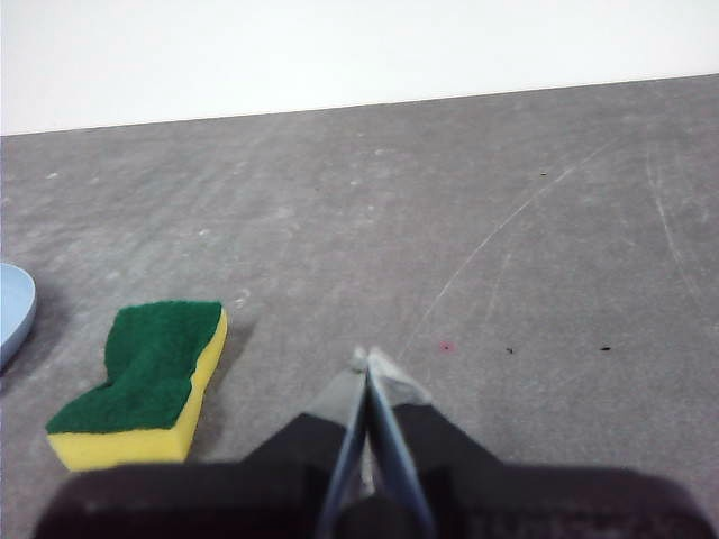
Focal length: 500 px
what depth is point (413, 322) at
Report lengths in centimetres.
33.1 cm.
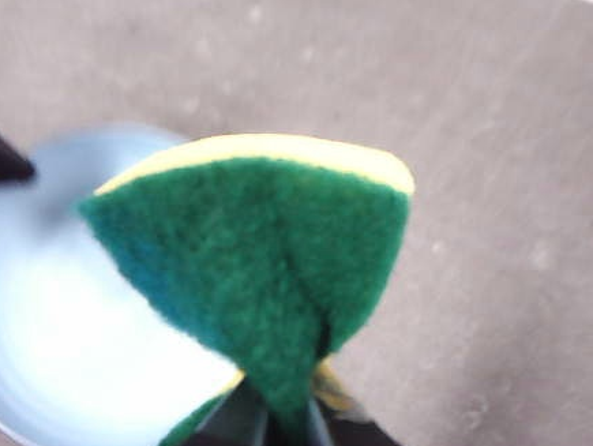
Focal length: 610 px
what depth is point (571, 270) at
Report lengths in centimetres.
44.8 cm.
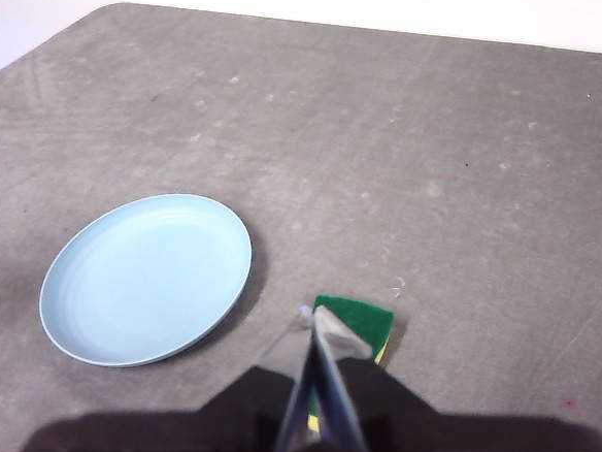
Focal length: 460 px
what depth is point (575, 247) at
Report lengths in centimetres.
43.1 cm.
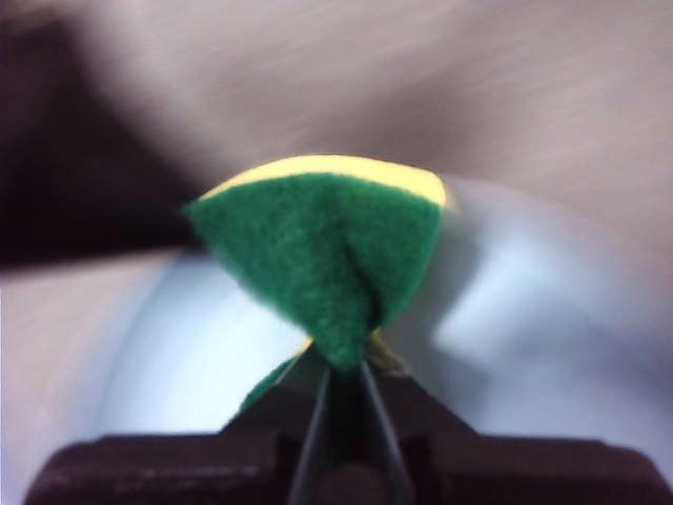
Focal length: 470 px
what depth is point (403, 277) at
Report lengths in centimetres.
12.7 cm.
